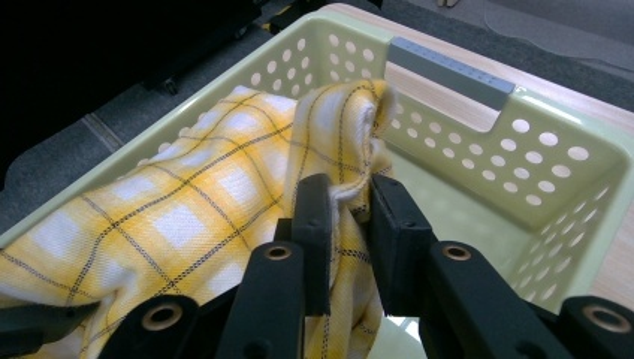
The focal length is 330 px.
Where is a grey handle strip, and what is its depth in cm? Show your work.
Pixel: (450, 72)
Endpoints: (389, 49), (508, 98)
Size in pixels = √((508 − 389)² + (98 − 49)²) = 129 px
Physical size ≈ 7.6 cm
Depth = focal length × physical size / size in pixels = 330 × 7.6 / 129 = 19.4 cm
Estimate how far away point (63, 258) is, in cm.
9.7
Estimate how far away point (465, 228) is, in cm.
22.0
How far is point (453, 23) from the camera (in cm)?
142.9
